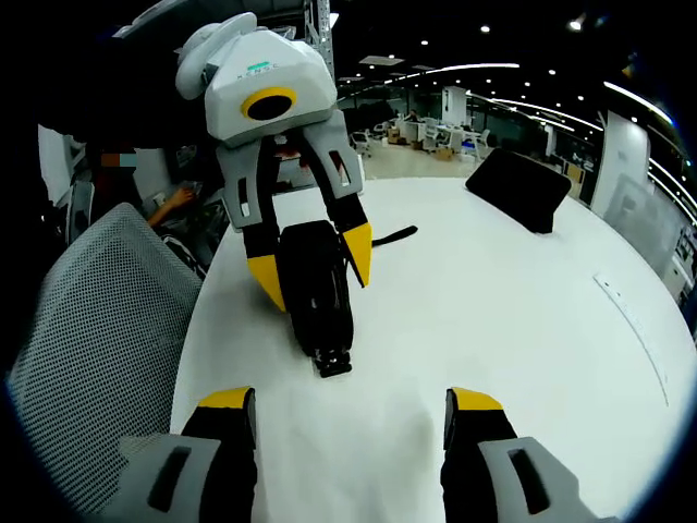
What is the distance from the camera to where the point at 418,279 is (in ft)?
0.79

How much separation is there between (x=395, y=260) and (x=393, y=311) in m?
0.08

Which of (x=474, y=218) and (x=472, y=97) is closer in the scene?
(x=474, y=218)

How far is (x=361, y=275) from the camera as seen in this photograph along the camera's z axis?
17.2 cm

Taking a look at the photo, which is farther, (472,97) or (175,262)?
(472,97)

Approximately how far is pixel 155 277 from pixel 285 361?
0.21 m

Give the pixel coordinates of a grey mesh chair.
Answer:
(99, 339)

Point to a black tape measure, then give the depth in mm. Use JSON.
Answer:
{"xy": [317, 288], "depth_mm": 150}

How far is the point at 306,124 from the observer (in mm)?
128

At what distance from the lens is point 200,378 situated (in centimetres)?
16.0

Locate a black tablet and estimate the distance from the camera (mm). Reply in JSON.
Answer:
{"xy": [520, 189], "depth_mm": 357}

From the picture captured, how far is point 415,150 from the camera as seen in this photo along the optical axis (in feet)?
12.88

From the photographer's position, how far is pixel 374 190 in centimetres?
46.9

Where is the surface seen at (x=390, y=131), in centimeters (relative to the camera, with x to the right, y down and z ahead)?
(84.5, -308.2, 417.5)

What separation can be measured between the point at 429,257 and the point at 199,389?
28.3 cm

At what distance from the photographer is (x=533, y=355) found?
15.2 centimetres

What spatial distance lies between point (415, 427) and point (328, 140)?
8.02 inches

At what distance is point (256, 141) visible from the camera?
12.9 centimetres

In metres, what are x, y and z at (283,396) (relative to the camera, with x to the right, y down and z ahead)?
(-0.051, 0.091, 0.153)

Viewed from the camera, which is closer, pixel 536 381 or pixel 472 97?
pixel 536 381
